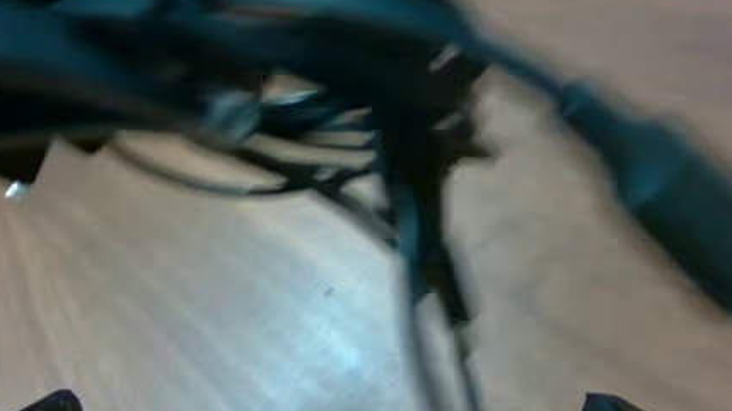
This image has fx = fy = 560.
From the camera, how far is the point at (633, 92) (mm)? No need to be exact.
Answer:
370
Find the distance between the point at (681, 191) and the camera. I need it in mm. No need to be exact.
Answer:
71
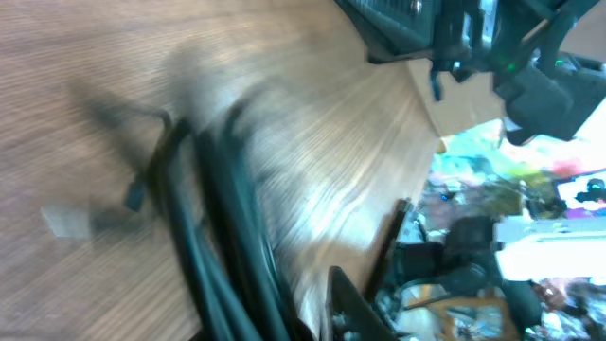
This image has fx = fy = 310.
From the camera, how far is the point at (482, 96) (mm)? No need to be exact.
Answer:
783
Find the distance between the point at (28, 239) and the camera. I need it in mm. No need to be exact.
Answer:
186
